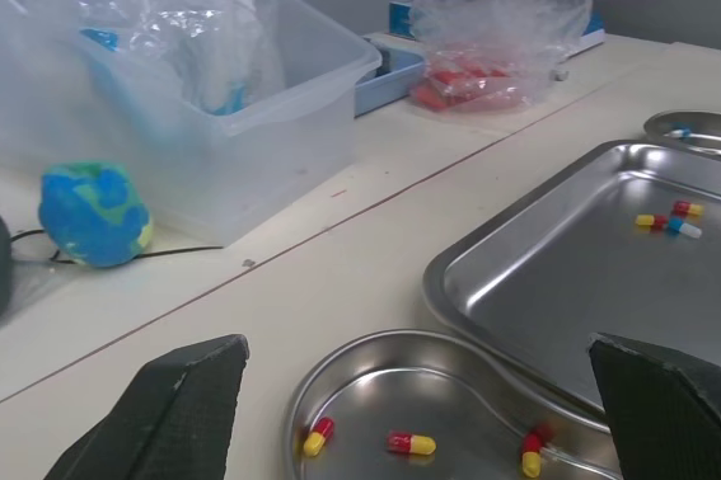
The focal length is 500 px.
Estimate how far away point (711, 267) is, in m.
0.316
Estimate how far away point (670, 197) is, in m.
0.386
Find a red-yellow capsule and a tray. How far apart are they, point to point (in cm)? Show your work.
Red-yellow capsule: at (401, 443), depth ≈ 21.5 cm
Tray: at (561, 269), depth ≈ 31.6 cm
Gap in the image plane ≈ 13.5 cm
Depth gap = 31.6 - 21.5 = 10.1 cm
Total distance = sqrt(gap in the image plane^2 + depth gap^2) = sqrt(13.5^2 + 10.1^2) = 16.9 cm
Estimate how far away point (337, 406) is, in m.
0.230
